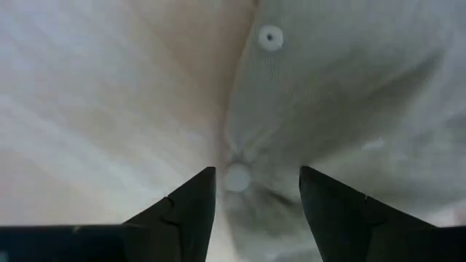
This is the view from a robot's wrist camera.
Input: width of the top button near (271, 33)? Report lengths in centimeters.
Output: 1.4 centimeters
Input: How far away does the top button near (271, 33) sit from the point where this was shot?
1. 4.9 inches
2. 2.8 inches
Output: 1
